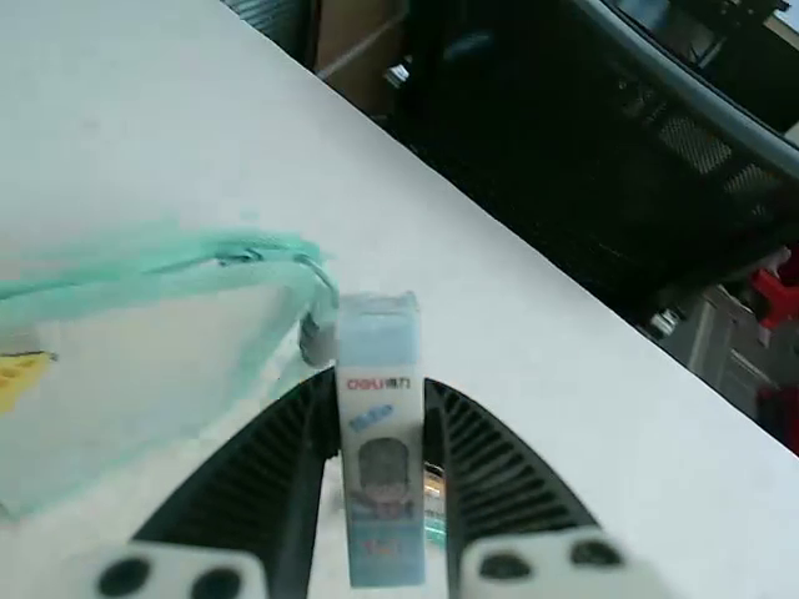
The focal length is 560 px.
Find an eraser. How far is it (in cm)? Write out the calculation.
Location: (377, 362)
Opposite edges: (341, 442), (422, 437)
Size in pixels = sqrt((422 - 341)^2 + (442 - 437)^2) = 81 px
True size: about 1.8 cm
Depth = focal length * true size / size in pixels = 560 * 1.8 / 81 = 12.4 cm
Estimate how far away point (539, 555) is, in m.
0.08
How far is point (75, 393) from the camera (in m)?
0.34
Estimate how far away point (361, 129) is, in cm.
52.7
